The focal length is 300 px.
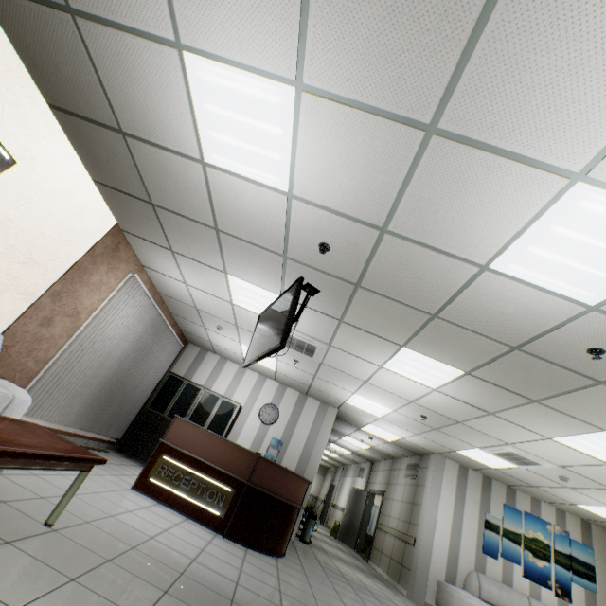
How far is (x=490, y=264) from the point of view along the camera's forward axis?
281 centimetres

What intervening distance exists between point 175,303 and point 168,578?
539cm

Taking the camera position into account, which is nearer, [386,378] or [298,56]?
[298,56]

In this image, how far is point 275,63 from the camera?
216cm

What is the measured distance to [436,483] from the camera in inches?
322

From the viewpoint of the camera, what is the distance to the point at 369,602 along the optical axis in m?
4.90

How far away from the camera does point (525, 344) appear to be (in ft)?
11.5

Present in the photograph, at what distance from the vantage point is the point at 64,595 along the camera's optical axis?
173 centimetres

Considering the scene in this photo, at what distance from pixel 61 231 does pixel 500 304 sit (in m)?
5.55

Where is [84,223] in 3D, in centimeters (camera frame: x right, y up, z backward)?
(-321, 116, -445)

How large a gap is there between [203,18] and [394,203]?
195 centimetres

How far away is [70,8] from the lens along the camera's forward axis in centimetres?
243

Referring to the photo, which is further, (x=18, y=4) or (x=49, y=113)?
(x=49, y=113)

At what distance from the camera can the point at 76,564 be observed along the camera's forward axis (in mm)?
2066

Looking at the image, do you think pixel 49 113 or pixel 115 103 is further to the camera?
pixel 49 113

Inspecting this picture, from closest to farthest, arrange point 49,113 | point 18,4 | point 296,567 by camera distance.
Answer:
point 18,4, point 49,113, point 296,567

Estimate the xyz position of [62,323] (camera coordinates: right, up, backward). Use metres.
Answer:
(-3.78, -0.32, -4.78)

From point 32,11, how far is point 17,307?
325 cm

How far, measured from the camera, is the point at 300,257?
382 cm

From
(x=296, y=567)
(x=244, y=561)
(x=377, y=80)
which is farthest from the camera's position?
(x=296, y=567)

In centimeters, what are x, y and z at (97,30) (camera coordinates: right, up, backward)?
(-168, 223, -248)

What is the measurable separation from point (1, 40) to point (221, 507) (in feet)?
20.1

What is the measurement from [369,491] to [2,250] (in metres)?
13.7
